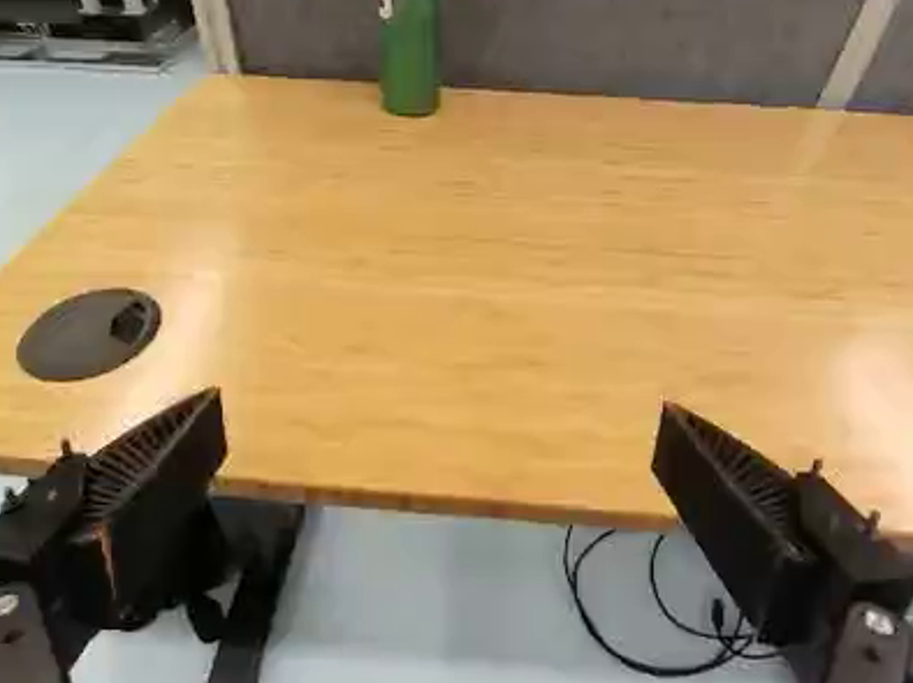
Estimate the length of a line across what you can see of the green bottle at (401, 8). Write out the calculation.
Physical size ≈ 6.5 cm
Opposite edges: (378, 8), (436, 8)
Apparent size = 436 - 378 = 58 px
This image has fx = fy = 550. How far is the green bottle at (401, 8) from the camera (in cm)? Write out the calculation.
Distance from the camera = focal length · physical size / apparent size = 550 · 6.5 / 58 = 61.6 cm
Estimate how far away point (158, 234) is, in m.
0.490
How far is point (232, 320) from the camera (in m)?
0.413
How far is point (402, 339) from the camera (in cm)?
40.6
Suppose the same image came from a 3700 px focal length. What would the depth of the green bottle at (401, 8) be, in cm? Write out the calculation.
Distance from the camera = focal length · physical size / apparent size = 3700 · 6.5 / 58 = 414.7 cm
